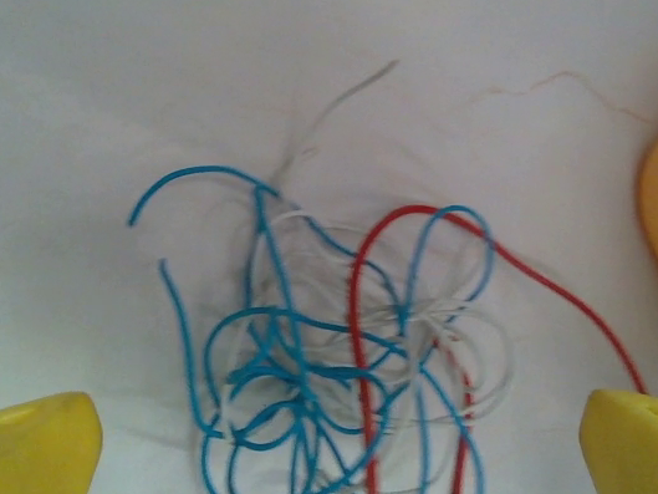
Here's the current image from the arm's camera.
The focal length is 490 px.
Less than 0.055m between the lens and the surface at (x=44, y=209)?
No
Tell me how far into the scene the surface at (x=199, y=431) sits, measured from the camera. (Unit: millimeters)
Close to 152mm.
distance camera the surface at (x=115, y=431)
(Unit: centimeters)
Somewhere near 14.1cm.
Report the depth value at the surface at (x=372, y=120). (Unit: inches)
The depth is 7.1in.
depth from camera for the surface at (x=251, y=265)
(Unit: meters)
The surface at (x=251, y=265) sits about 0.160m away.
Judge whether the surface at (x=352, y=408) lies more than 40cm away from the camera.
No
